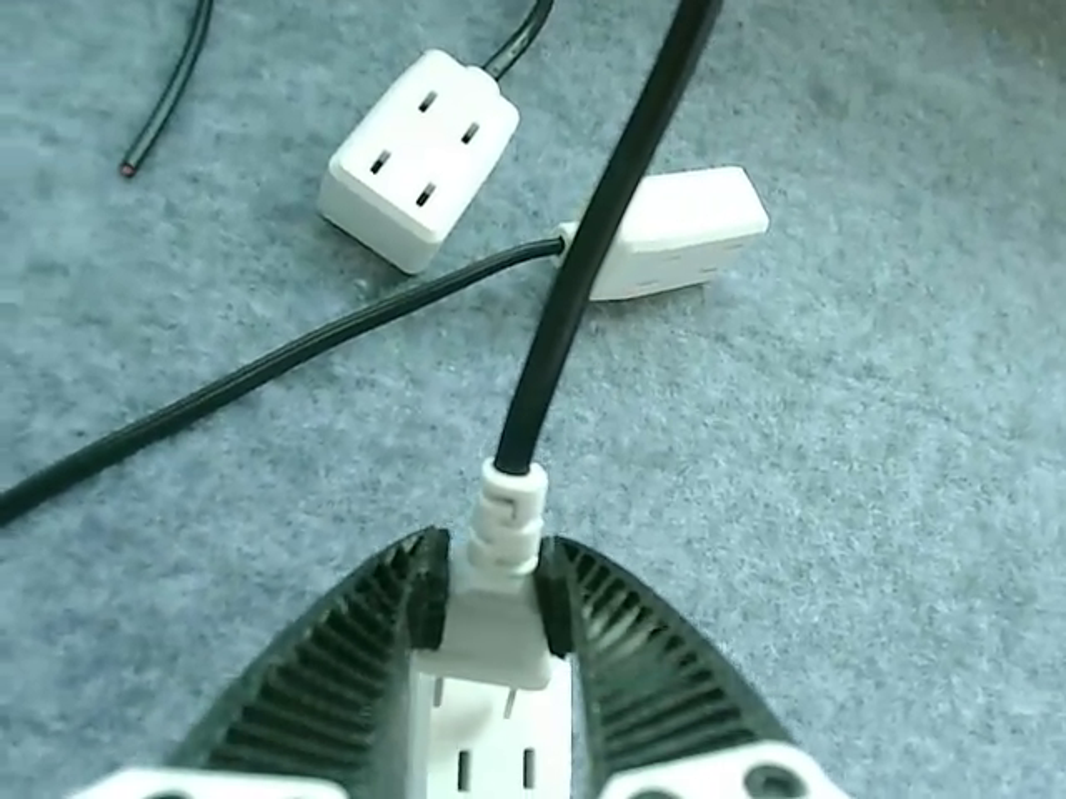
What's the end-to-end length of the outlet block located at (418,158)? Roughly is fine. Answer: 0.05 m
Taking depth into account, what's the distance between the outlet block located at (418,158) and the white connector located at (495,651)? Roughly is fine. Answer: 0.11 m
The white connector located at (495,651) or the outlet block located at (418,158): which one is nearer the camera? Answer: the white connector
